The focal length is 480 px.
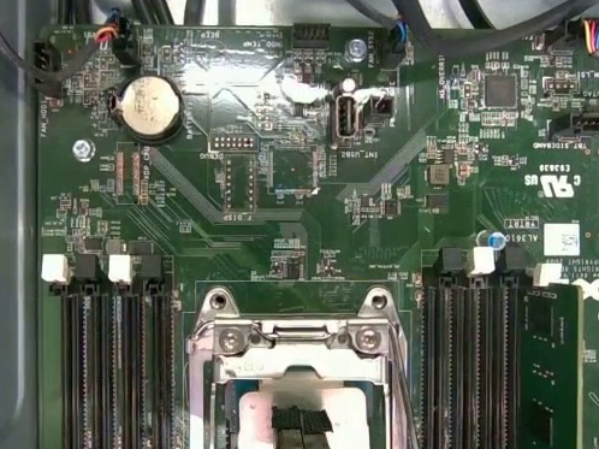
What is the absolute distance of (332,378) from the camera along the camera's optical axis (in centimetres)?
16.0

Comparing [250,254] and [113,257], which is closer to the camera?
[113,257]

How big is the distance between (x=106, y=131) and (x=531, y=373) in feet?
0.55

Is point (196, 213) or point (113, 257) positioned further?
point (196, 213)

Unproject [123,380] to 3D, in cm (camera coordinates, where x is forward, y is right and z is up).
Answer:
(15.9, -6.1, -5.4)

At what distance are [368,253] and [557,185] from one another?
2.89 inches

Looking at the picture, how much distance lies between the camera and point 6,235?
0.476ft

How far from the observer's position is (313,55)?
172mm

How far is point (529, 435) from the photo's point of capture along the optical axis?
0.16 metres

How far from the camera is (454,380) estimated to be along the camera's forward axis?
0.17 meters

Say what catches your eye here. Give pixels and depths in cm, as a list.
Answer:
- cpu [348,418]: 15.9 cm
- metal-framed socket [303,338]: 16.1 cm

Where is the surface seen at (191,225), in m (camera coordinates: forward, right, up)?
(0.166, -0.038, 0.000)

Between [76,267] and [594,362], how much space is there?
0.18m

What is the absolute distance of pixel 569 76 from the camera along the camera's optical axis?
7.08 inches

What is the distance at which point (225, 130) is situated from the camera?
16.8cm

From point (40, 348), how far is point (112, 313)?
0.093 feet

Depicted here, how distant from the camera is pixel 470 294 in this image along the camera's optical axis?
0.553 ft
